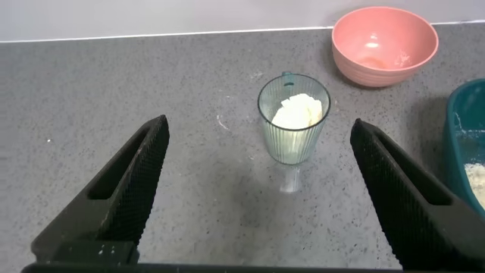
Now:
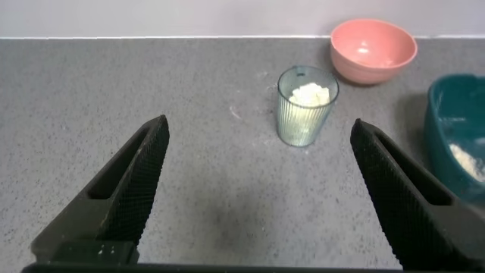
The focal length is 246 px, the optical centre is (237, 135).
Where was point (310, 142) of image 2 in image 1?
[302, 159]
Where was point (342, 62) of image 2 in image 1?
[346, 64]
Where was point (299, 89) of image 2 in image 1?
[289, 100]
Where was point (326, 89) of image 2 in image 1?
[319, 102]
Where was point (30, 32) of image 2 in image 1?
[24, 35]
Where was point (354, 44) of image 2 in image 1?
[361, 38]
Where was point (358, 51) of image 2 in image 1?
[367, 46]
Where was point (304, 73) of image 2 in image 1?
[293, 83]
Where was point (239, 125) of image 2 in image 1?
[225, 137]
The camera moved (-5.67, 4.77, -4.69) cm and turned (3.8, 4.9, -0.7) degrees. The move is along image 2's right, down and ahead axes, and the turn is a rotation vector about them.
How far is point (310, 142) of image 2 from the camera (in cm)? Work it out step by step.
In image 1: (302, 159)
Lens distortion: small
Without the rotation = (302, 159) rotated by (-3.8, -4.9, 0.7) degrees = (280, 176)
Disparity in y = 176 - 142 = 34 px
Pixels from centre = 176 - 135 = 41 px
Depth = (focal length * move down - pixels from centre * move ahead) / disparity = (246 * 4.77 - 41 * (-4.69)) / 34 = (1173.42 - (-192.29)) / 34 = 1365.71 / 34 = 40.2 cm
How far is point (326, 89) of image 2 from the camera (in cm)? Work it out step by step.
In image 1: (319, 102)
Lens distortion: small
Without the rotation = (319, 102) rotated by (-3.8, -4.9, 0.7) degrees = (296, 120)
Disparity in y = 120 - 89 = 31 px
Pixels from centre = 120 - 135 = -15 px
Depth = (focal length * move down - pixels from centre * move ahead) / disparity = (246 * 4.77 - (-15) * (-4.69)) / 31 = (1173.42 - 70.35) / 31 = 1103.07 / 31 = 35.6 cm
